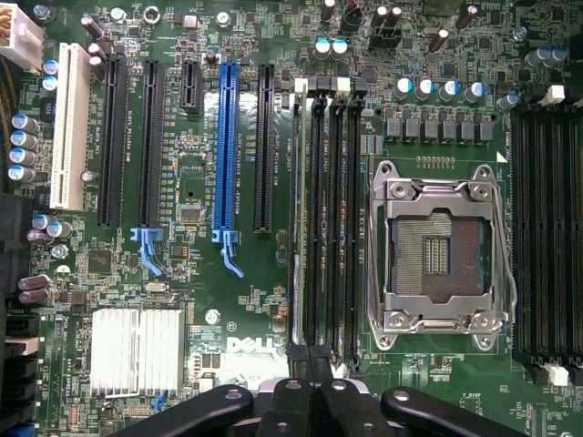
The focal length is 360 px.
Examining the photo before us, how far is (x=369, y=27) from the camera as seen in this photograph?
206mm

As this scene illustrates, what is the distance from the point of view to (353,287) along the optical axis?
0.642 feet

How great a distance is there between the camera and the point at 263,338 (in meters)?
0.194

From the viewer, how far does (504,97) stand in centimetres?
20.3

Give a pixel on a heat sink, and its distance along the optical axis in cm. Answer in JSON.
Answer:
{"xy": [138, 350], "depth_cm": 18.4}

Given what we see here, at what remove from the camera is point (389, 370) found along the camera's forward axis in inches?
7.71

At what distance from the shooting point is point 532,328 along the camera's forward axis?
0.199 m

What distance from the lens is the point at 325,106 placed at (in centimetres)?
19.2

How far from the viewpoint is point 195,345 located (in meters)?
0.193

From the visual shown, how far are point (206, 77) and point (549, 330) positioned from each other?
239 mm

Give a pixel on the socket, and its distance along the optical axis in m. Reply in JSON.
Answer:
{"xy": [436, 256], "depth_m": 0.198}

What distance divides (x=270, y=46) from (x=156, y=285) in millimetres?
148

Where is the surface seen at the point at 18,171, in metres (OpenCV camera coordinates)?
(-0.143, -0.027, 0.186)

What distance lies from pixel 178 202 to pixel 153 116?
0.158ft

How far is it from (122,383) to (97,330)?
30 mm

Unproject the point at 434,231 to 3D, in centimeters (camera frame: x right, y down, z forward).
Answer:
(8.0, 0.5, 19.8)
